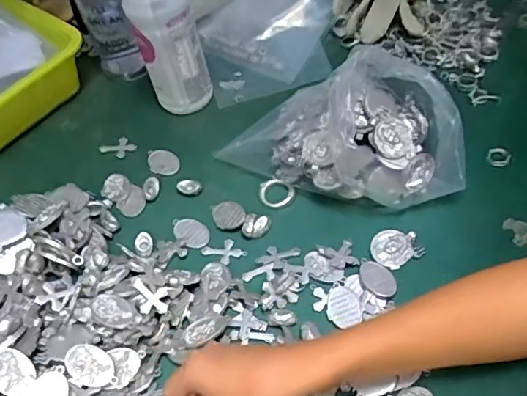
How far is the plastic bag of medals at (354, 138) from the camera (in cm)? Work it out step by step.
Edge pixels: (231, 141), (465, 187)
Real size ≈ 24.3 cm
Size in pixels = √((465 − 231)² + (187 − 141)²) = 238 px
Focal length ≈ 510 px
Distance = focal length × real size / size in pixels = 510 × 24.3 / 238 = 52.1 cm
